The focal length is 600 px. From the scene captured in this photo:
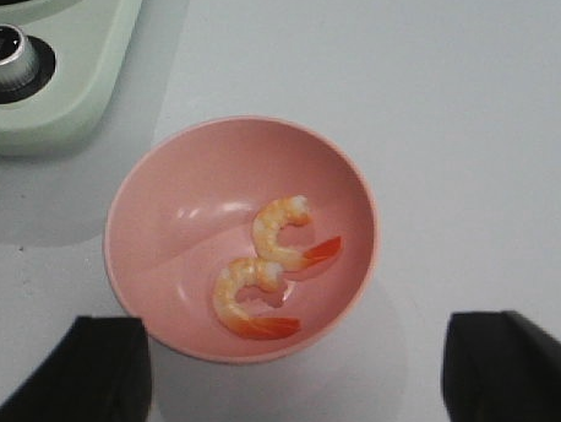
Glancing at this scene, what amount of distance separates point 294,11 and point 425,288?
231mm

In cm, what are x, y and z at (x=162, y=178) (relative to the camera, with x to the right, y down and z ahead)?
(-6.4, -1.8, 32.6)

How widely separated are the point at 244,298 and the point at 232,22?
21.9cm

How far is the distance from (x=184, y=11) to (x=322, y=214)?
0.686 feet

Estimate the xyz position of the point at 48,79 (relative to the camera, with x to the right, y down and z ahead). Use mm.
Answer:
(-131, -75, 342)

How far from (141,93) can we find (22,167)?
0.090 meters

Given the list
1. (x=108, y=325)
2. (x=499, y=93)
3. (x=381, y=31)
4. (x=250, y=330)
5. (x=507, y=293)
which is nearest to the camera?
(x=108, y=325)

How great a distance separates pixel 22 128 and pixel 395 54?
25.1cm

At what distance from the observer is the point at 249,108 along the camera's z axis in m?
0.407

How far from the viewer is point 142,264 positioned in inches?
12.39

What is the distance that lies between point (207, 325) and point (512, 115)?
0.796 ft

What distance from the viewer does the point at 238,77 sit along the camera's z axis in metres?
0.419

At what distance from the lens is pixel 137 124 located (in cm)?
40.0

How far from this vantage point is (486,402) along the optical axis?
9.2cm

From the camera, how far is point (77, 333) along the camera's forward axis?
0.103m

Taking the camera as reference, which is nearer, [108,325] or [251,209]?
[108,325]

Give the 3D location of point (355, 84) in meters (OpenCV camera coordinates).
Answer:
(0.052, -0.088, 0.415)

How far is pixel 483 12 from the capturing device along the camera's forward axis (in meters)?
0.446

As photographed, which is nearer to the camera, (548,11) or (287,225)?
(287,225)

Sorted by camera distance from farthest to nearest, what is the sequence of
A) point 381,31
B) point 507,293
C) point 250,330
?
point 381,31 → point 507,293 → point 250,330

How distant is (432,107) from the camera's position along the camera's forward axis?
0.405 meters

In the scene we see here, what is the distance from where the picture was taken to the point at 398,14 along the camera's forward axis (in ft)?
1.466
